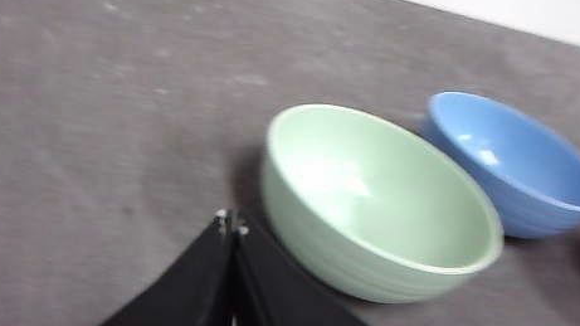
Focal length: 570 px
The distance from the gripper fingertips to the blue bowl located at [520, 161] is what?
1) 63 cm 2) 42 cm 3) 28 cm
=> 2
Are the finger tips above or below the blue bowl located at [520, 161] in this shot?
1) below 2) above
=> 1
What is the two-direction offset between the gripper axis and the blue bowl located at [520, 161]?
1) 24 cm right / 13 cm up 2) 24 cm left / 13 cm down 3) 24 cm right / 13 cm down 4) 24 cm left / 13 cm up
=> 3
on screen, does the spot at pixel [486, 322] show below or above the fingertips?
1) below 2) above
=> 1
